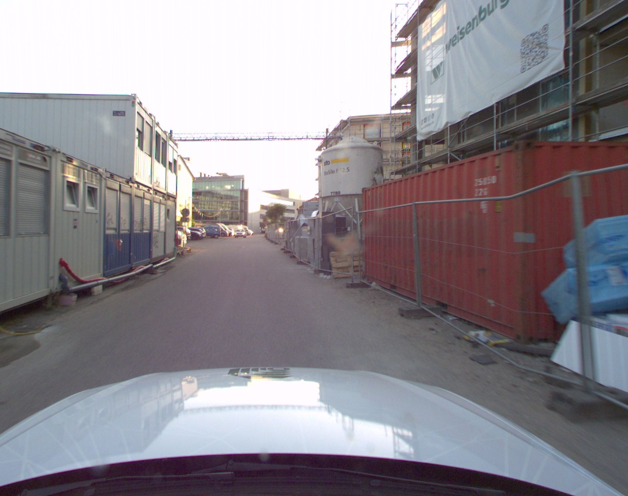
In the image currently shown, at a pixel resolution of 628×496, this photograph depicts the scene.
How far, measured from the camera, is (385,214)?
9471mm

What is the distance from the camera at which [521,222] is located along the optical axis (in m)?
5.32

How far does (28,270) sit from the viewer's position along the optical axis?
18.9ft

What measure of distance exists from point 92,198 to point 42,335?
403 centimetres

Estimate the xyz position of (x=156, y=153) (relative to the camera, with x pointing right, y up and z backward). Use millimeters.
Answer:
(-6429, 3791, -14269)

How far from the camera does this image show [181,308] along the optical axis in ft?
25.1

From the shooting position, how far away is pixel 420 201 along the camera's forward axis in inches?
311

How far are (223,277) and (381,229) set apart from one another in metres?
6.01

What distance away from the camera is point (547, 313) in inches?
197

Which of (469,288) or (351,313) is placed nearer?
(469,288)

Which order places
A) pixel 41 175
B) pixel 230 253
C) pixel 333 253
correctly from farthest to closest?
pixel 230 253 > pixel 333 253 > pixel 41 175

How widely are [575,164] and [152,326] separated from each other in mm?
6341

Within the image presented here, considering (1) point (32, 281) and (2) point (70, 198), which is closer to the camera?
(1) point (32, 281)

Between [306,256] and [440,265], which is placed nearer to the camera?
[440,265]

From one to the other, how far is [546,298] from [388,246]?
442 cm

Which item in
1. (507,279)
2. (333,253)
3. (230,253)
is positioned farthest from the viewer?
(230,253)

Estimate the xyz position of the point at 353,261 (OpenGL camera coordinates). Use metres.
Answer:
(1.11, -0.39, -12.32)

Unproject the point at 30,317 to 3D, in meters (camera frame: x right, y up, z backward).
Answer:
(-5.04, -1.23, -6.05)

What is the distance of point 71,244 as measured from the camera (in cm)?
731

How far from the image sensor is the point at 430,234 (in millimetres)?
7267

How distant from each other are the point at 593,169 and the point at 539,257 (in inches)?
48.3

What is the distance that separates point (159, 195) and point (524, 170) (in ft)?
45.5

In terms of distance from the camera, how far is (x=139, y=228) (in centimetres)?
1219
